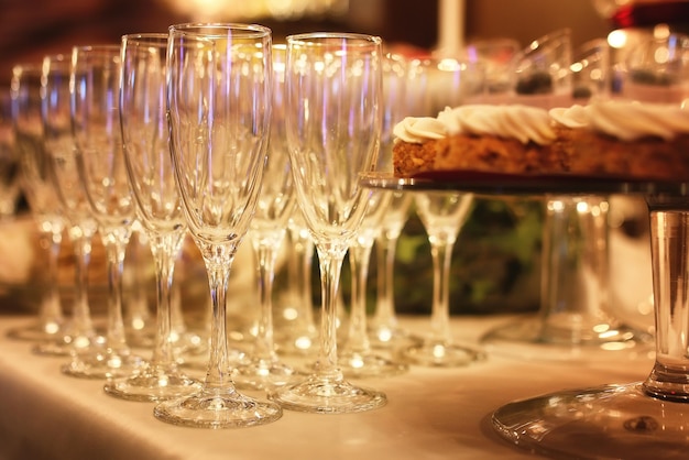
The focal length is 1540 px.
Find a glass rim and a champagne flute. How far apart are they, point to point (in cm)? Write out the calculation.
Glass rim: pixel (220, 26), depth ~ 79.9 cm
Champagne flute: pixel (217, 185), depth ~ 78.9 cm
Difference across the image ~ 8.3 cm
Depth difference = 79.9 - 78.9 = 1.0 cm
Total distance = sqrt(difference across the image**2 + depth difference**2) = sqrt(8.3**2 + 1.0**2) = 8.4 cm
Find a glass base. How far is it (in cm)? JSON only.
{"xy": [567, 341], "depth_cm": 107.1}
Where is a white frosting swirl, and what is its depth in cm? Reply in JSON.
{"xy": [480, 123], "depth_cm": 75.1}
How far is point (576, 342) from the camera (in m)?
1.068
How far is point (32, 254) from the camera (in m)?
1.183
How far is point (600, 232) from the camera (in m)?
1.135
